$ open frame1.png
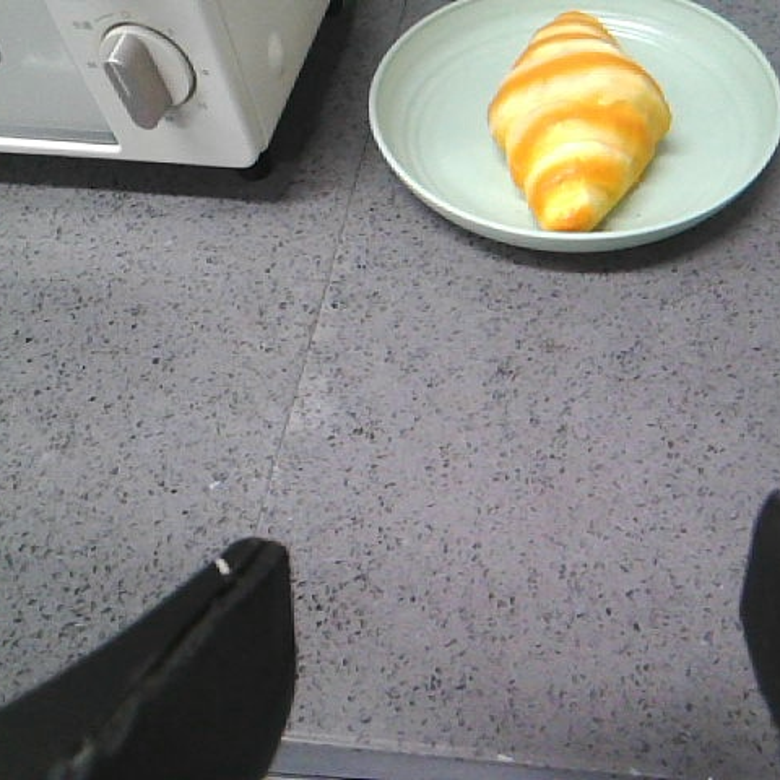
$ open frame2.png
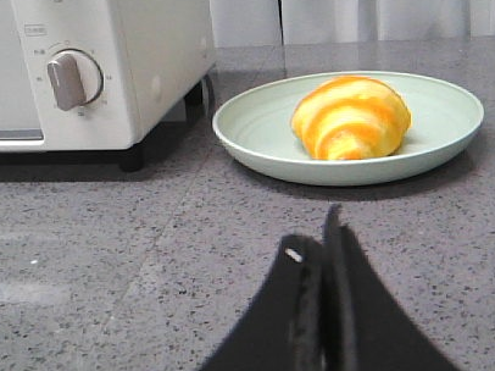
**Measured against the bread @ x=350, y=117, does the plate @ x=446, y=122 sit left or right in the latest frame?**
right

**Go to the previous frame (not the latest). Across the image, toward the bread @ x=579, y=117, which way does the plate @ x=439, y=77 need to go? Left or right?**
right

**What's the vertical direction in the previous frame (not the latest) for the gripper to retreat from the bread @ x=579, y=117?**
down

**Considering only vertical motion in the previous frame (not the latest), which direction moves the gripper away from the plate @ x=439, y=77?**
down

